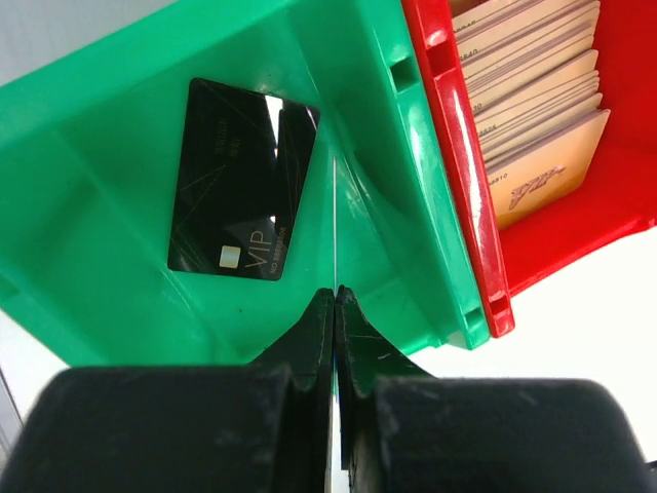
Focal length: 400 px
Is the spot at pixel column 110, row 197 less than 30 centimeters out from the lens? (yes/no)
yes
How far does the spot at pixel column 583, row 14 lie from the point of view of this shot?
16.3 centimeters
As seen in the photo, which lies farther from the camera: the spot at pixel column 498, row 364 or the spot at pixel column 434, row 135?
the spot at pixel column 498, row 364
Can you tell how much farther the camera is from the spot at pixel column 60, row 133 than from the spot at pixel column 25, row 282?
5.2 centimeters
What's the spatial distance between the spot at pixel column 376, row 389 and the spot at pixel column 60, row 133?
16.5 centimeters
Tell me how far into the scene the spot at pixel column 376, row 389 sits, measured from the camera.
3.5 centimeters
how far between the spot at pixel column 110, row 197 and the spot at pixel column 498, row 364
26.9 centimeters
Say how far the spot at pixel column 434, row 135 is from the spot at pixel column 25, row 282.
11.2 centimeters
